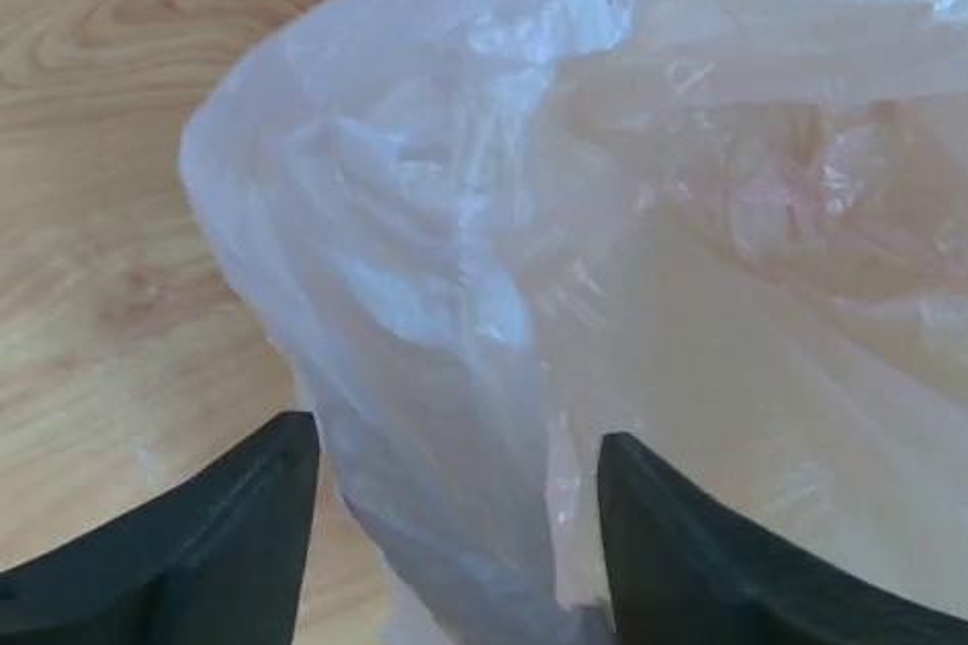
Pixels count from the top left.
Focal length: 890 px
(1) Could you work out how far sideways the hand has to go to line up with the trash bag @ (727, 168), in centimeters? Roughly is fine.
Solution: Measured left/right from the fingertips, the trash bag @ (727, 168) sits 10 centimeters right.
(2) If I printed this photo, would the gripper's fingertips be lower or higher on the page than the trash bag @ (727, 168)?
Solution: The gripper's fingertips are lower in the photo.
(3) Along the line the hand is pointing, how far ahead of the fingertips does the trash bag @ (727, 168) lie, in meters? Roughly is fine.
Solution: The gripper's remaining advance to be level with the trash bag @ (727, 168) is 0.17 meters.
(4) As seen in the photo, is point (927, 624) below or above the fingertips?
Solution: In the photo, point (927, 624) is below the fingertips.
